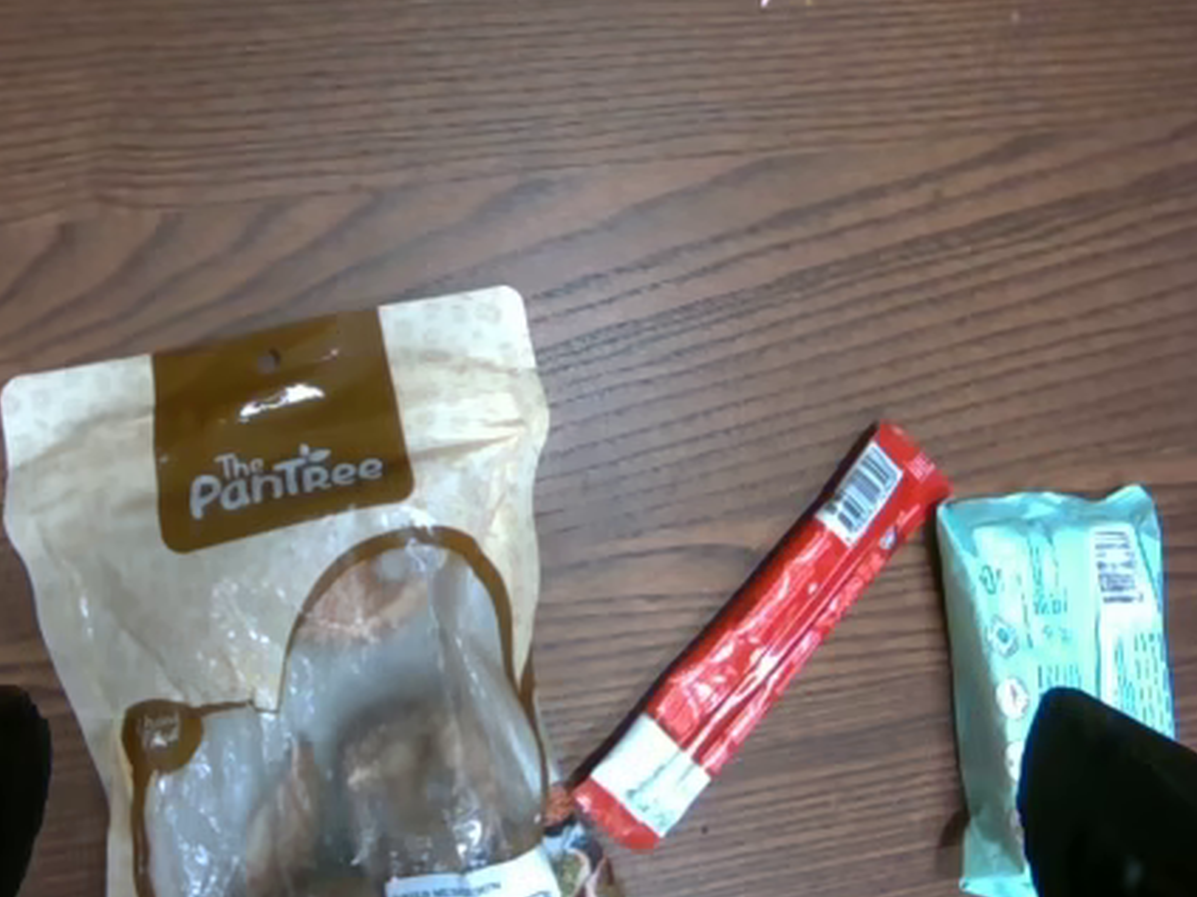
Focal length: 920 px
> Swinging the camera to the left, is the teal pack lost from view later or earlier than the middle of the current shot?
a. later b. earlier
b. earlier
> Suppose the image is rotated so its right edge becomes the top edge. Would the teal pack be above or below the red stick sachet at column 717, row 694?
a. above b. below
a. above
